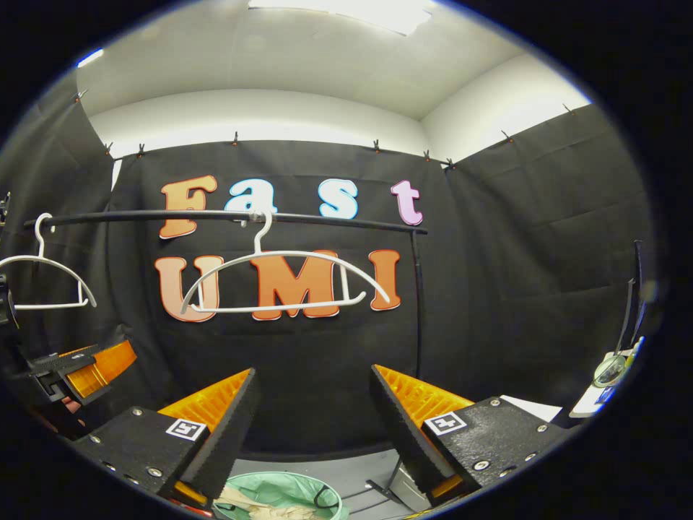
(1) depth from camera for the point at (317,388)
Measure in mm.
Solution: Depth: 910 mm.
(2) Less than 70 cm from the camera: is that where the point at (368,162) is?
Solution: No.
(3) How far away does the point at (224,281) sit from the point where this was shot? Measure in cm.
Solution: I'd estimate 87.6 cm.
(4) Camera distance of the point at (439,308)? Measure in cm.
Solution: 121.6 cm, roughly.
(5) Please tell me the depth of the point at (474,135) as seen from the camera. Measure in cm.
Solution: Depth: 156.8 cm.
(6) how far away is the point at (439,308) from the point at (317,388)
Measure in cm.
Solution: Straight line: 81.0 cm.
